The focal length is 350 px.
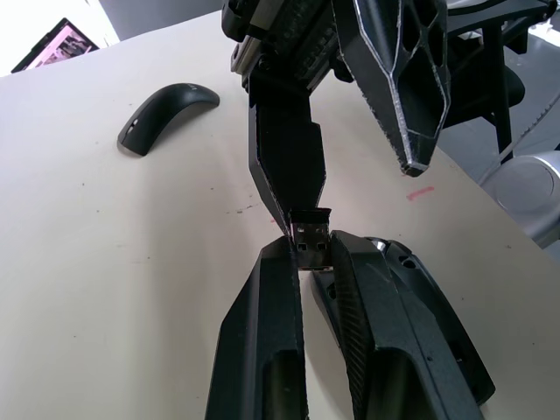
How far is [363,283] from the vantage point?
7.1 cm

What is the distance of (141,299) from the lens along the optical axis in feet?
0.75

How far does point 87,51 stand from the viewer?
0.96 metres

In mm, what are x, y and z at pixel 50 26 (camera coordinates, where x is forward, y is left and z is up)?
(949, 662, 518)

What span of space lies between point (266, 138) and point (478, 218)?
157mm

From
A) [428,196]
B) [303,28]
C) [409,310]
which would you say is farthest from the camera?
[428,196]

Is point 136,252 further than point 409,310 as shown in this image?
Yes

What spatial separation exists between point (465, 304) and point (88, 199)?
0.31 metres

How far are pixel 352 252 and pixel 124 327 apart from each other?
0.19m

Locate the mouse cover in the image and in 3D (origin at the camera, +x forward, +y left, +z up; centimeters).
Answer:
[167,116], at (35.0, 12.0, 9.6)

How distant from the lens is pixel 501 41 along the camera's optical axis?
658 mm

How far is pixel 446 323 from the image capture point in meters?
0.15

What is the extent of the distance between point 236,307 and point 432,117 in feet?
0.19

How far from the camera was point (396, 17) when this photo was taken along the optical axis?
0.237 ft

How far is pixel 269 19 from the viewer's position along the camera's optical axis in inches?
4.35

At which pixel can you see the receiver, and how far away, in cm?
(311, 239), 10.3 cm

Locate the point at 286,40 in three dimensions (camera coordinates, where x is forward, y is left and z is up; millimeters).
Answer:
(121, 0, 60)

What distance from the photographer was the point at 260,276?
74mm

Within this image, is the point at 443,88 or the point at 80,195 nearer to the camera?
the point at 443,88
